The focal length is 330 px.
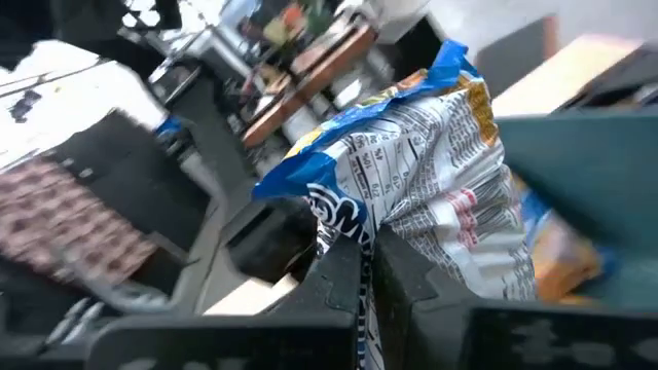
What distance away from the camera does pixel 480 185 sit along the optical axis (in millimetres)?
125

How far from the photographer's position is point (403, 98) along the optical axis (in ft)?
0.383

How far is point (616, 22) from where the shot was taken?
1.825 m

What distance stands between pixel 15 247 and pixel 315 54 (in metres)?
2.403

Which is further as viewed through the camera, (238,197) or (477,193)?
(238,197)

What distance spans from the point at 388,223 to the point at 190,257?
3.838 metres

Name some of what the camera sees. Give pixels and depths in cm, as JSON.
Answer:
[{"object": "blue-yellow packet", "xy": [411, 175], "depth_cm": 10.7}, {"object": "bin", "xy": [576, 154], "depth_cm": 21.4}]

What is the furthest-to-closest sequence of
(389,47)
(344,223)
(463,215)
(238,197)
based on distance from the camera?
1. (389,47)
2. (238,197)
3. (463,215)
4. (344,223)

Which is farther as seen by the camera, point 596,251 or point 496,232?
point 596,251

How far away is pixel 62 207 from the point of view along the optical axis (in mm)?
2742

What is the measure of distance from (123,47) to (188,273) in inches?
131.73

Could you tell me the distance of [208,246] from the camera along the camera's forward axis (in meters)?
3.528

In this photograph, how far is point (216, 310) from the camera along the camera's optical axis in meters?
0.632

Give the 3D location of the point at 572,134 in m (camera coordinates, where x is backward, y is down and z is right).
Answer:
(-0.206, -0.031, 0.153)

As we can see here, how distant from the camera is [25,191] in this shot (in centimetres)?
259.1

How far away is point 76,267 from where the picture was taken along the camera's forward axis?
2.366 meters

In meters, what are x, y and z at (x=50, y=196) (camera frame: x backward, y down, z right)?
(-2.730, 0.105, -2.288)

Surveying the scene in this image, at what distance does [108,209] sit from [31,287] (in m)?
1.038
